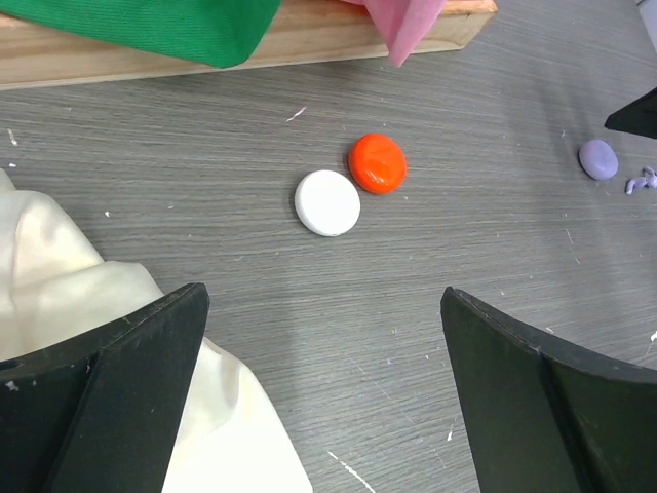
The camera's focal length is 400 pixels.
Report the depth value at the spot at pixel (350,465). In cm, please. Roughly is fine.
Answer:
about 25 cm
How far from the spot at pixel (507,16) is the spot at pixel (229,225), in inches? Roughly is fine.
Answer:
about 18 in
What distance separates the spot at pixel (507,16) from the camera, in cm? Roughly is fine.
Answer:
about 50 cm
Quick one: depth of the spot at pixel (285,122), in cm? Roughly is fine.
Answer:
about 31 cm
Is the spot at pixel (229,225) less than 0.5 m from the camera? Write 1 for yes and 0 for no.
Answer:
1
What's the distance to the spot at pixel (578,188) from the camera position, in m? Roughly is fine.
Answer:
about 0.45 m
